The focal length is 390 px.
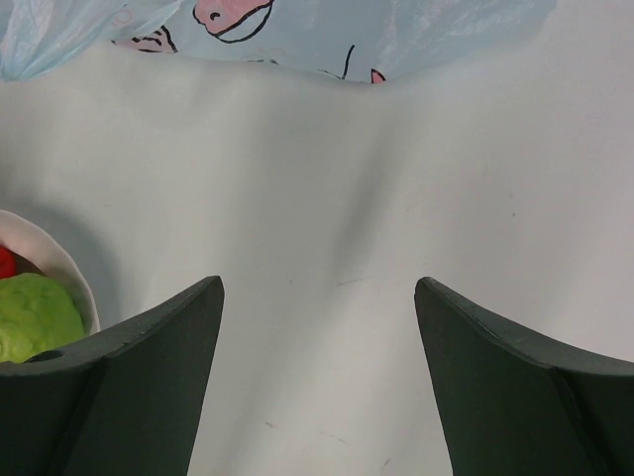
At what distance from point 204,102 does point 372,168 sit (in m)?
0.16

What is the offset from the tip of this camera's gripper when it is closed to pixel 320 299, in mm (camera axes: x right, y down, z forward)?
(0, 33, 177)

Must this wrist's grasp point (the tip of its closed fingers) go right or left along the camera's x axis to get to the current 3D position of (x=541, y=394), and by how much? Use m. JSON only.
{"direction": "right", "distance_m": 0.039}

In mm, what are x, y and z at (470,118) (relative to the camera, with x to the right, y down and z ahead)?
(123, -101, 319)

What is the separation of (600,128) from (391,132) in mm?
169

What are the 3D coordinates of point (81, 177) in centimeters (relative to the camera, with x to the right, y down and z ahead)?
(-21.4, -5.7, 34.2)

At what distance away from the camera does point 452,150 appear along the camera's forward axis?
32.0 cm

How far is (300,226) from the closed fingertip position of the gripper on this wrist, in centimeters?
18.2

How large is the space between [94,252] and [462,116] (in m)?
0.34

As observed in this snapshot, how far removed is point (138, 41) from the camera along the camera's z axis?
25.1cm

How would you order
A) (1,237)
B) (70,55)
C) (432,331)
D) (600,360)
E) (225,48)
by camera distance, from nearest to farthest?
(600,360)
(432,331)
(70,55)
(225,48)
(1,237)

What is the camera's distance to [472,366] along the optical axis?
9.5 cm

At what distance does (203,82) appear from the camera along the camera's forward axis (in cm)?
33.5

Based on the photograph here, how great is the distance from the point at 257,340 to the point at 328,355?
0.06m

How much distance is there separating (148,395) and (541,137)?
0.34 m

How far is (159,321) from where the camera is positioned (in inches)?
3.86

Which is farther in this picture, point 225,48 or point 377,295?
point 377,295

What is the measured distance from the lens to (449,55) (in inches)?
10.75

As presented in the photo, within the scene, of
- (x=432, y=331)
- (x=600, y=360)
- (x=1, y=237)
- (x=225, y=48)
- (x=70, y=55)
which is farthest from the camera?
(x=1, y=237)

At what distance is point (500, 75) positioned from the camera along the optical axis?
317 mm

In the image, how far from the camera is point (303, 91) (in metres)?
0.33

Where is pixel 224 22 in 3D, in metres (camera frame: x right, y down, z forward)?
(-0.058, -0.130, 0.228)

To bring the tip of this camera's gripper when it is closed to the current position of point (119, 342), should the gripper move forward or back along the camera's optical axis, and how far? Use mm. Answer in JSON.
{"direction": "back", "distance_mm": 66}

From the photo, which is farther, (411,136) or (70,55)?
(411,136)

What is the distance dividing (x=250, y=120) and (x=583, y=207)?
0.938ft

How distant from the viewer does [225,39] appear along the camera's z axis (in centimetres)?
24.1

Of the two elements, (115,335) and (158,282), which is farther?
(158,282)
